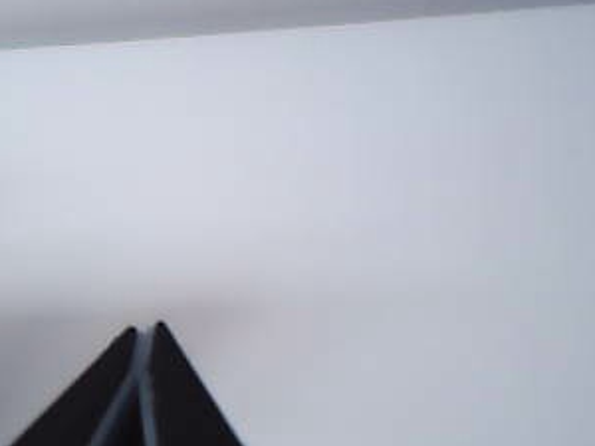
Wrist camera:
Of the pair the spot at pixel x=153, y=232 and the spot at pixel x=405, y=139, the one farther out is the spot at pixel x=405, y=139.
Along the optical axis, the spot at pixel x=32, y=137 is offset behind the spot at pixel x=266, y=207 by 61 mm.
For the spot at pixel x=250, y=143 versus the spot at pixel x=52, y=264, closer to the camera is the spot at pixel x=52, y=264.
The distance from the camera to the spot at pixel x=401, y=129 is 402 mm.
The distance from the spot at pixel x=405, y=139 to the spot at pixel x=52, y=264 is 162 mm.
